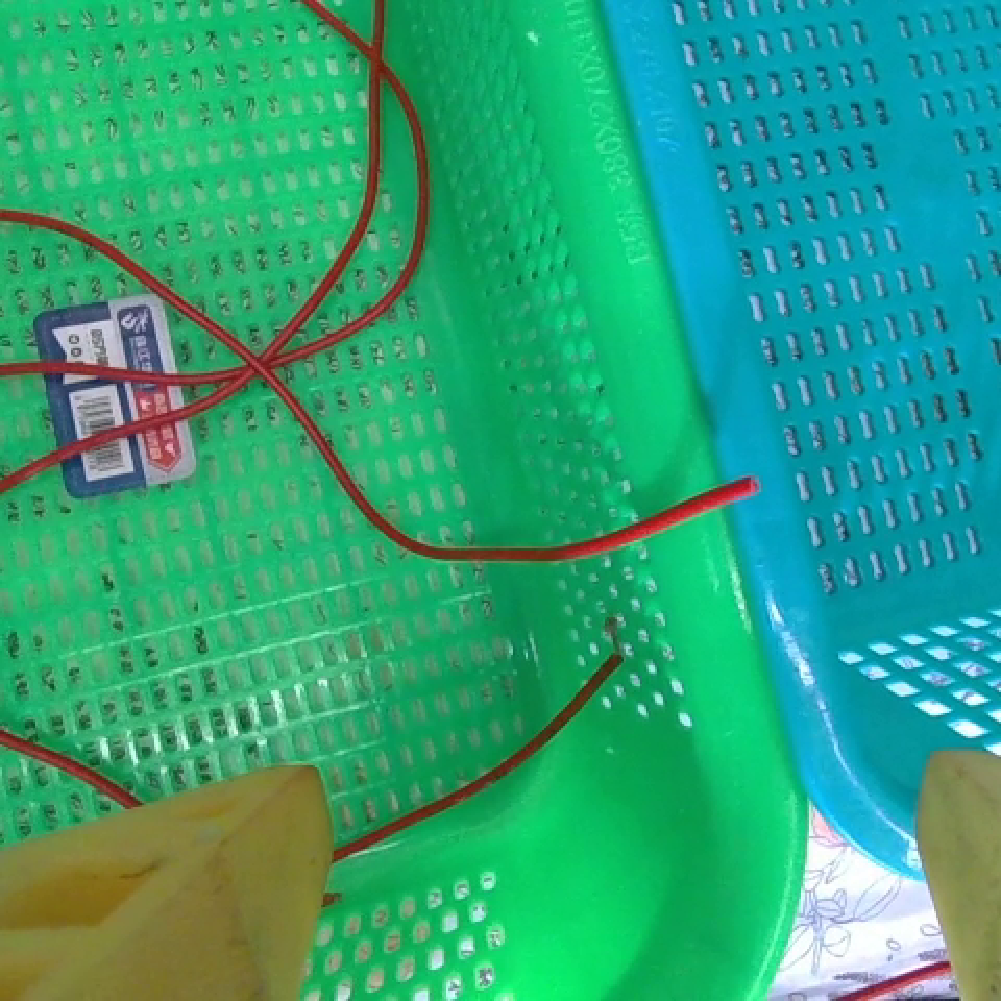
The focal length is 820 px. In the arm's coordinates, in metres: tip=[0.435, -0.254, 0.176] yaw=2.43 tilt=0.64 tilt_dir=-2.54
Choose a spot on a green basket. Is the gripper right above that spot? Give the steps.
Green basket: at (209, 626)
Spot straight below the gripper: (526, 702)
Error right in the picture ~ -0.090 m
Error up in the picture ~ 0.023 m
Picture right, in the arm's axes = (cos(yaw), sin(yaw)) = (cos(2.43), sin(2.43)) = (-0.757, 0.653)
Picture up, in the arm's axes = (-sin(yaw), cos(yaw)) = (-0.653, -0.757)
Move = error right * picture right + error up * picture up = -0.090 * (-0.757, 0.653) + 0.023 * (-0.653, -0.757) = (0.053, -0.076) m
New position = tip + move = (0.435, -0.254) + (0.053, -0.076) = (0.488, -0.330) m
Length of the move = sqrt(0.053**2 + (-0.076)**2) = 0.093 m
Lined up (within 0.02 m)? 0.093 >= 0.02, so no
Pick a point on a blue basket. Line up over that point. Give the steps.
Blue basket: at (964, 228)
Spot straight below the gripper: (526, 702)
Error right in the picture ~ 0.151 m
Error up in the picture ~ 0.158 m
Picture right, in the arm's axes = (cos(yaw), sin(yaw)) = (cos(2.43), sin(2.43)) = (-0.757, 0.653)
Picture up, in the arm's axes = (-sin(yaw), cos(yaw)) = (-0.653, -0.757)
Move = error right * picture right + error up * picture up = 0.151 * (-0.757, 0.653) + 0.158 * (-0.653, -0.757) = (-0.217, -0.021) m
New position = tip + move = (0.435, -0.254) + (-0.217, -0.021) = (0.218, -0.275) m
Length of the move = sqrt((-0.217)**2 + (-0.021)**2) = 0.218 m
Lined up before moving (within 0.02 m)? 0.218 >= 0.02, so no
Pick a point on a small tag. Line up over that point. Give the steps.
Small tag: at (126, 332)
Spot straight below the gripper: (526, 702)
Error right in the picture ~ -0.116 m
Error up in the picture ~ 0.106 m
Picture right, in the arm's axes = (cos(yaw), sin(yaw)) = (cos(2.43), sin(2.43)) = (-0.757, 0.653)
Picture up, in the arm's axes = (-sin(yaw), cos(yaw)) = (-0.653, -0.757)
Move = error right * picture right + error up * picture up = -0.116 * (-0.757, 0.653) + 0.106 * (-0.653, -0.757) = (0.019, -0.156) m
New position = tip + move = (0.435, -0.254) + (0.019, -0.156) = (0.454, -0.410) m
Length of the move = sqrt(0.019**2 + (-0.156)**2) = 0.157 m
Lined up before moving (within 0.02 m)? 0.157 >= 0.02, so no
